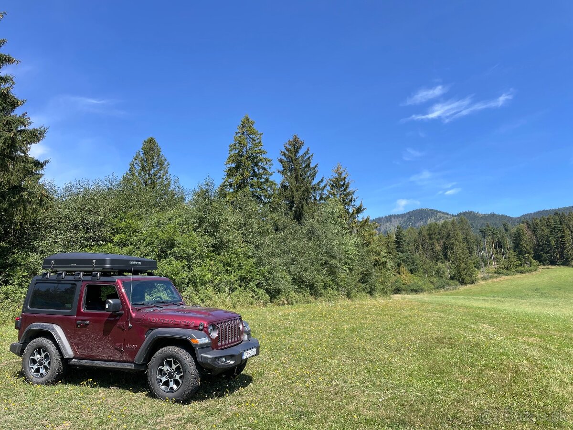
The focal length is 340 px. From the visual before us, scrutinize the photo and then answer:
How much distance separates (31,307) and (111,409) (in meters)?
3.22

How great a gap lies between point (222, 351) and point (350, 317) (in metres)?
10.1

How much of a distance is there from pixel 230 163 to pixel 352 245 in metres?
14.4

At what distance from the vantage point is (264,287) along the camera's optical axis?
22.5 metres

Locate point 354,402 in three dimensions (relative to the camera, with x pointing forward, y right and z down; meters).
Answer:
(5.52, 1.11, 3.08)

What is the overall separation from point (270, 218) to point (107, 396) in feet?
72.3

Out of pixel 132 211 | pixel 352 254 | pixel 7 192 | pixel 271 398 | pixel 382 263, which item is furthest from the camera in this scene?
pixel 382 263

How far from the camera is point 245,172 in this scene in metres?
32.6

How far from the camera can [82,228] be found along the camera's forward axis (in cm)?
1983

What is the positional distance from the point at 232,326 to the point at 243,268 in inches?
614

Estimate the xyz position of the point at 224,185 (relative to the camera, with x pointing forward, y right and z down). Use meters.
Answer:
(32.94, -6.07, -2.93)

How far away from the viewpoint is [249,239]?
23547mm

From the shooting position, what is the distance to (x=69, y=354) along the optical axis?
20.5 feet

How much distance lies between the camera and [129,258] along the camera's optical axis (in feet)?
22.4

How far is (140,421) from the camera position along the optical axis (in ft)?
15.8

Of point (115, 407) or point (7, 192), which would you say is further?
point (7, 192)

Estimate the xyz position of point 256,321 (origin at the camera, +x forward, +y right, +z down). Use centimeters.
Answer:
(1389, -124, 440)

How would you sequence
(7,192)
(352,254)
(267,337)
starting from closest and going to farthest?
(267,337), (7,192), (352,254)

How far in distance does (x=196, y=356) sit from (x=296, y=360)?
3.33m

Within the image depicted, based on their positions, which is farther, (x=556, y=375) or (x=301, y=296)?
(x=301, y=296)

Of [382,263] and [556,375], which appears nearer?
[556,375]

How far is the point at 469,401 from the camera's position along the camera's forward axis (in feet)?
18.1

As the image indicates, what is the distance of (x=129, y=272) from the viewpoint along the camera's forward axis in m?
7.49
